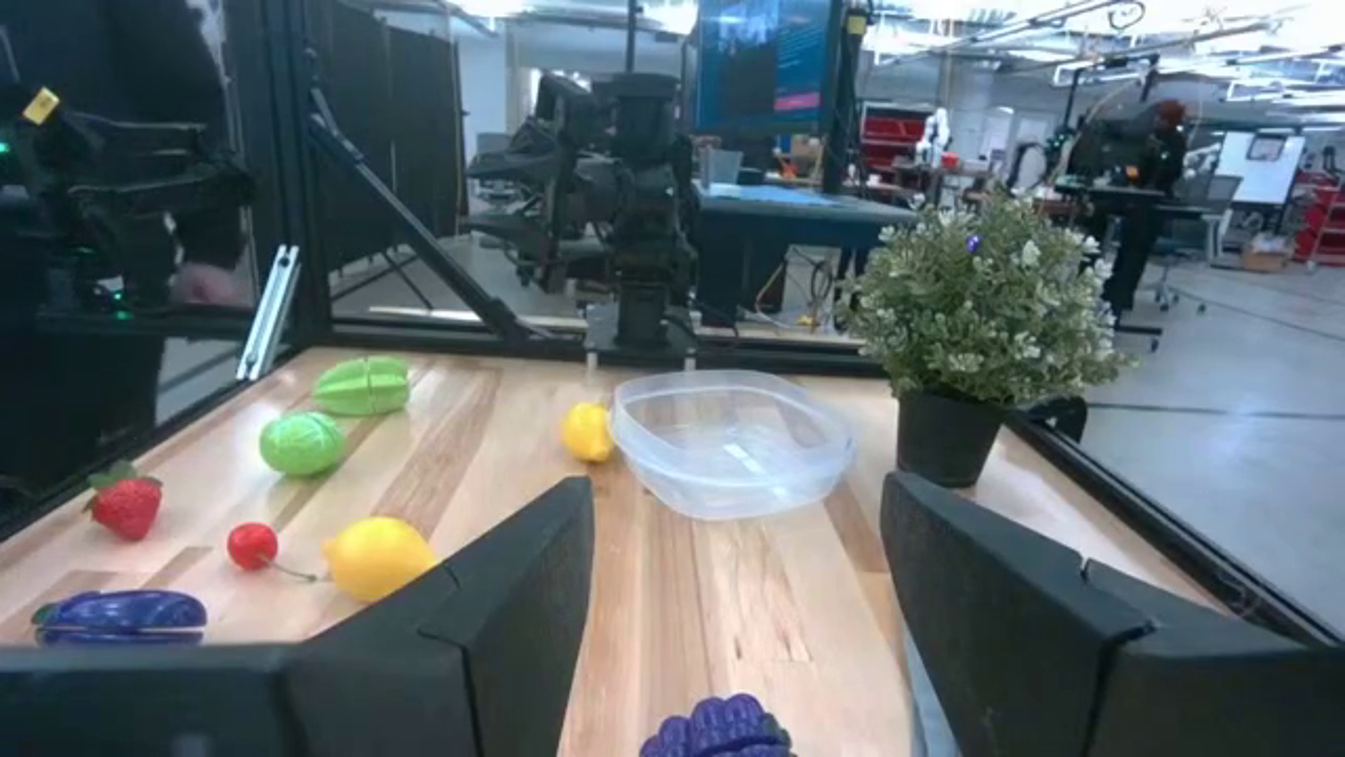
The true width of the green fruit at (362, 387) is 5 cm.
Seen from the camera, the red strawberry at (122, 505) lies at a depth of 39 cm.
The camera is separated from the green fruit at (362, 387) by 57 cm.
